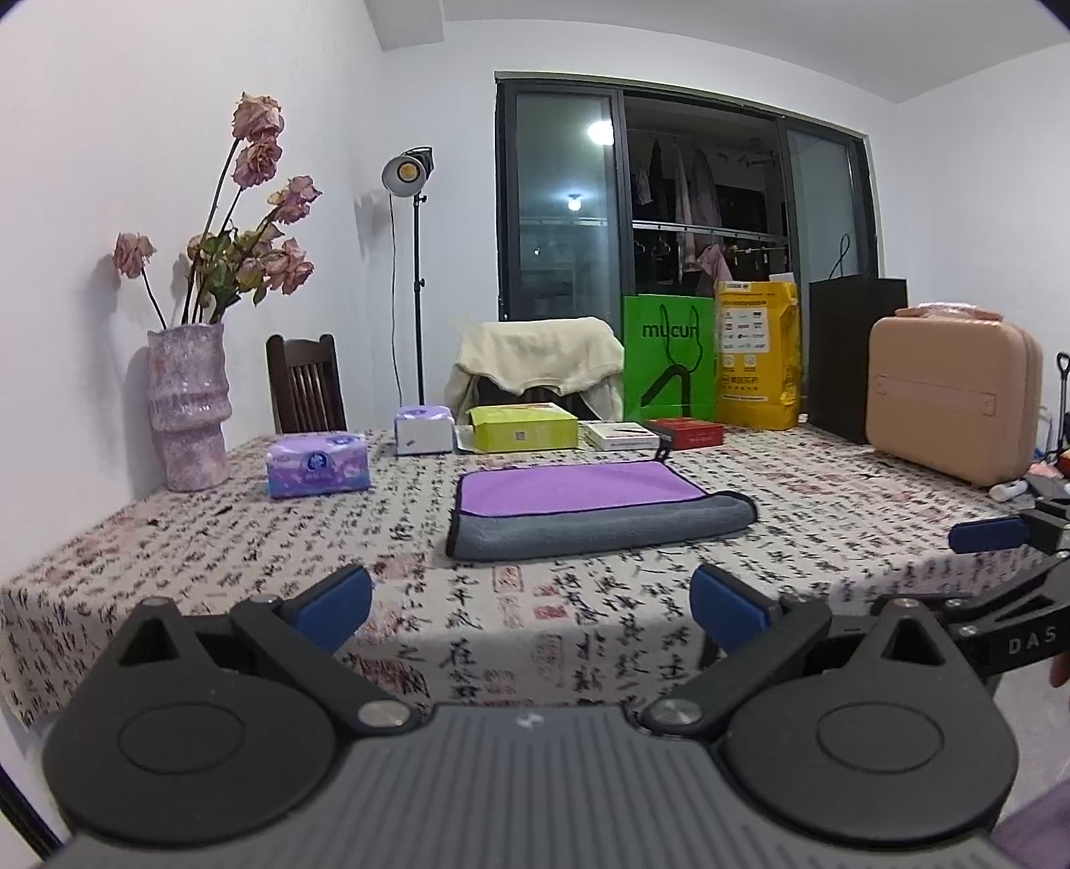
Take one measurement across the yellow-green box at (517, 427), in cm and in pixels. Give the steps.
Actual span: about 17.5 cm
Edge pixels: (473, 429), (577, 425)
Span in pixels = sqrt((577 - 473)^2 + (429 - 425)^2) = 104 px
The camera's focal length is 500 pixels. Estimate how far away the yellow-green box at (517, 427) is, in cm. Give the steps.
Distance = focal length * actual span / span in pixels = 500 * 17.5 / 104 = 84.1 cm
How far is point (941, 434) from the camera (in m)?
0.569
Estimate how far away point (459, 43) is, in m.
2.016
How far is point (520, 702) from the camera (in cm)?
32.4
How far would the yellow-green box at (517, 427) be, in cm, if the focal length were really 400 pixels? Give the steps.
Distance = focal length * actual span / span in pixels = 400 * 17.5 / 104 = 67.3 cm
